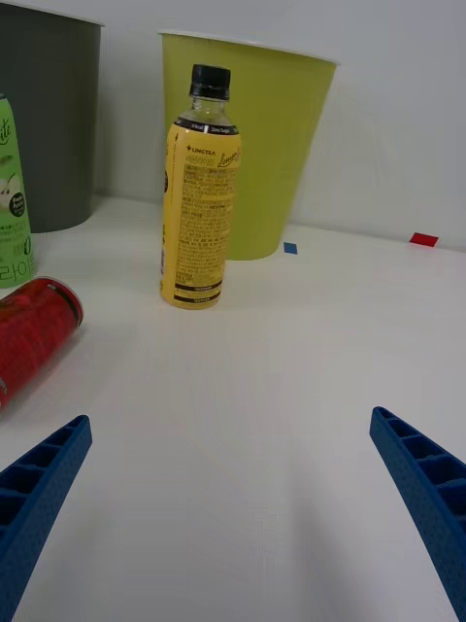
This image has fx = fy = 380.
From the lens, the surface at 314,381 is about 31.9 centimetres away.
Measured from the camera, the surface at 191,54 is 36.5 centimetres away.
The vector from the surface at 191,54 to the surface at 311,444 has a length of 36.8 centimetres.
